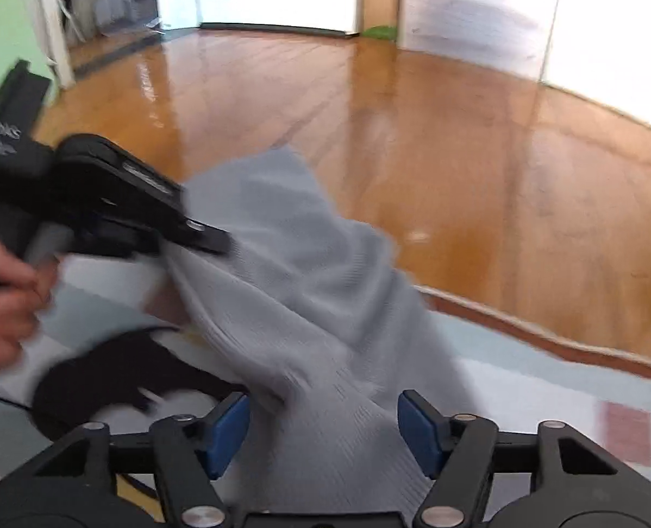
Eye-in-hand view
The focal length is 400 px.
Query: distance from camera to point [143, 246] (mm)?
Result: 225 mm.
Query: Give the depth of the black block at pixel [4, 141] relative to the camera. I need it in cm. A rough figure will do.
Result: 15 cm.
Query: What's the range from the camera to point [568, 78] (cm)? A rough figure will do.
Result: 107 cm.
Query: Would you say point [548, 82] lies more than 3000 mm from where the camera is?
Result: No.
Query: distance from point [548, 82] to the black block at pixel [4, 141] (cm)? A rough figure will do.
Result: 142 cm.
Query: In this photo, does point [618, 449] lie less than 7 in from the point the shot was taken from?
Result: No.
